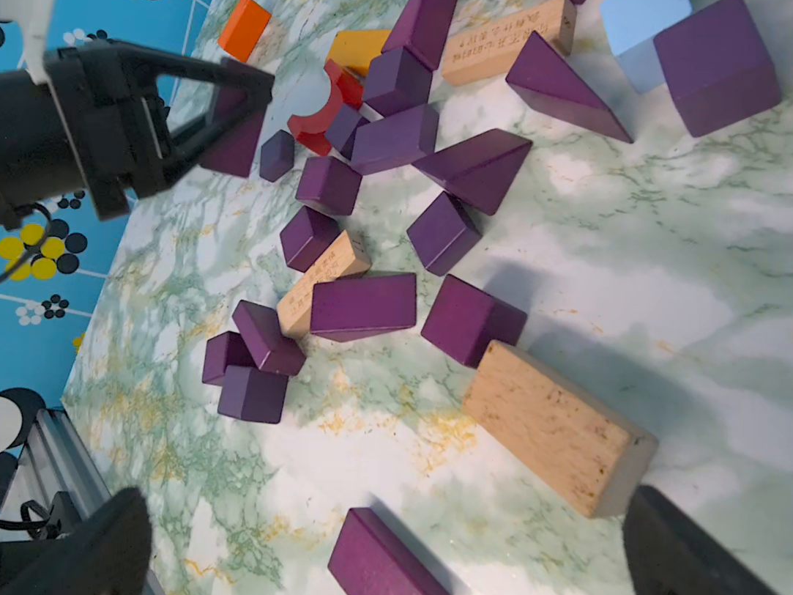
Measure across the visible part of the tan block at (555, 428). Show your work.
True span ≈ 3.1 cm
Opposite edges: (530, 468), (581, 389)
Span in pixels = √((581 − 530)² + (468 − 389)²) = 94 px
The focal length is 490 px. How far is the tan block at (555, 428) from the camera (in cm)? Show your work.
Depth = focal length × true span ÷ span in pixels = 490 × 3.1 ÷ 94 = 16.2 cm
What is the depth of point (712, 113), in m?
0.182
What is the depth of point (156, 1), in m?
0.727
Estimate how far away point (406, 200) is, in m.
0.294
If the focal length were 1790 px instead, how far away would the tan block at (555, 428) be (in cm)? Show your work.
Depth = focal length × true span ÷ span in pixels = 1790 × 3.1 ÷ 94 = 59.0 cm
